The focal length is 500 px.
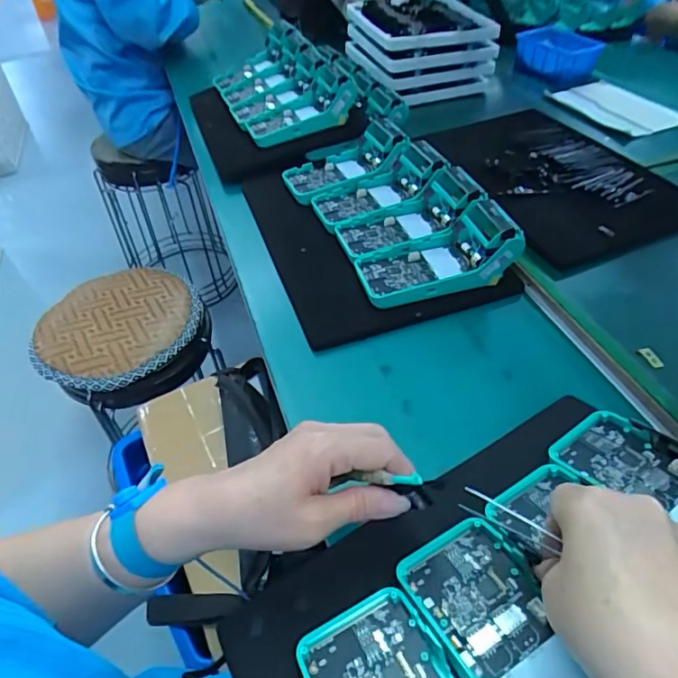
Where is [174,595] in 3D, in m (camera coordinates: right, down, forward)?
(-0.161, 0.251, 0.493)

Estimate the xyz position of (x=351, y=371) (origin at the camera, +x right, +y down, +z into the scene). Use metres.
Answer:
(0.012, 0.032, 0.508)

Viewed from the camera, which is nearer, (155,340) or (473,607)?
(473,607)

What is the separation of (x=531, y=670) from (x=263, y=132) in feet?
2.366

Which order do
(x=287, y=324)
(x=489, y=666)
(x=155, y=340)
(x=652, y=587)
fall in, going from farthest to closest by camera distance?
(x=155, y=340)
(x=287, y=324)
(x=489, y=666)
(x=652, y=587)

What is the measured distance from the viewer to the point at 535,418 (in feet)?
1.450

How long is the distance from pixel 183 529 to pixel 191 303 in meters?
0.657

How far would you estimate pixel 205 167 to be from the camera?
821 mm

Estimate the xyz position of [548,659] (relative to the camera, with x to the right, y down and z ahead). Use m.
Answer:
(0.116, 0.177, 0.279)

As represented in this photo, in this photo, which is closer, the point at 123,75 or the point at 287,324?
the point at 287,324

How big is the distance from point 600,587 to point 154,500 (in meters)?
0.253

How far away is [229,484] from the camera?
0.307 meters

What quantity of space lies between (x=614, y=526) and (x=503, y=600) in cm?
11.6

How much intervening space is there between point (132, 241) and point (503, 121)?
1.299 meters

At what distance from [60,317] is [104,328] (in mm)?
91

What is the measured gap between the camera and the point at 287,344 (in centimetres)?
53.4

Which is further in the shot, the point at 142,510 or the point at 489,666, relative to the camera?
the point at 142,510

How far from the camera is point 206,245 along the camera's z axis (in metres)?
1.659

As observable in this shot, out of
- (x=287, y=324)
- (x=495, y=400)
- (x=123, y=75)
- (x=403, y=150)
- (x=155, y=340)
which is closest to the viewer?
(x=495, y=400)

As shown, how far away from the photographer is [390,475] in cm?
31.0

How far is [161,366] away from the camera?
845 millimetres

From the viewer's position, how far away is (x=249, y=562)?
0.471 metres

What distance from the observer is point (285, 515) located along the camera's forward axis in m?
0.289
